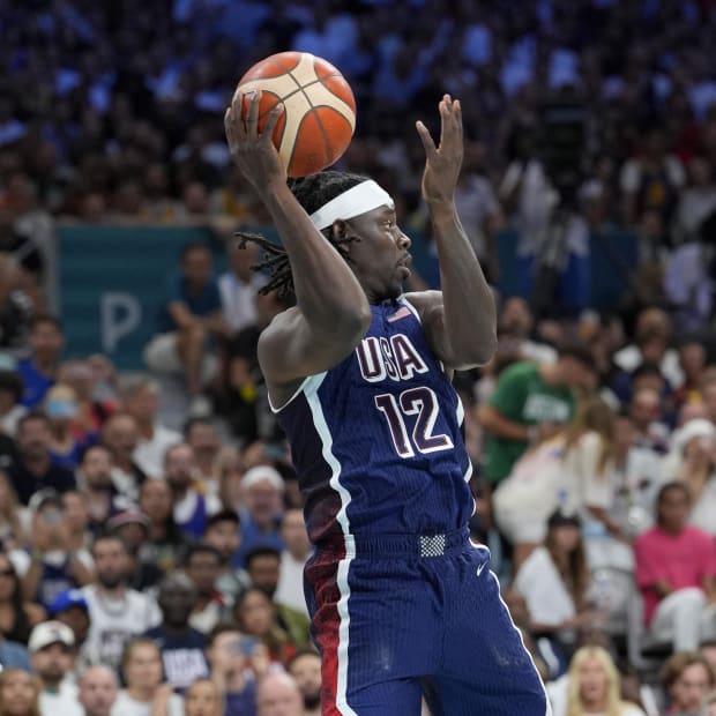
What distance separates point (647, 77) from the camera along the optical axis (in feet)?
60.2

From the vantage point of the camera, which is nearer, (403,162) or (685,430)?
(685,430)

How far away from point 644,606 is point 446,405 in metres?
6.29

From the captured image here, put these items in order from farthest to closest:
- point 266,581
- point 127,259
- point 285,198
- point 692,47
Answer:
point 692,47 > point 127,259 > point 266,581 > point 285,198

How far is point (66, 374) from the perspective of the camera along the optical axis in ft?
40.4

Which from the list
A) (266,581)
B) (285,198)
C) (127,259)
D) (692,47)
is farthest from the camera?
(692,47)

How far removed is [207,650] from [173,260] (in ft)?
16.9

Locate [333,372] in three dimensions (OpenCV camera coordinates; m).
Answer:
(-0.07, 0.04, 5.10)

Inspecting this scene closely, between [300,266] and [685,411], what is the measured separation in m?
8.09

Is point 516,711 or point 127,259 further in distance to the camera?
point 127,259

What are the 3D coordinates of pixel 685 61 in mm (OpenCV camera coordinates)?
(3447, -3119, 18859)

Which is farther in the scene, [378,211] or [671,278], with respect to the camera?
[671,278]

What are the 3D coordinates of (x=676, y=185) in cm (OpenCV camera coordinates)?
(293, -159, 1650)

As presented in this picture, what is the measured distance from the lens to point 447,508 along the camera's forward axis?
200 inches

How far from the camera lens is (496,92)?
58.3ft

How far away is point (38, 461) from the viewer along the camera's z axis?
10.9 m

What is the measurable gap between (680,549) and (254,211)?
200 inches

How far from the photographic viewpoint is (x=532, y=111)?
17.2 meters

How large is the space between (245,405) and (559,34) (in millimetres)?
8140

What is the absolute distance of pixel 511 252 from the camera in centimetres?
1543

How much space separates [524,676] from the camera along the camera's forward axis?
16.5ft

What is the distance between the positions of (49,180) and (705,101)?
7.09 m

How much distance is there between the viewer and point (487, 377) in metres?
13.0
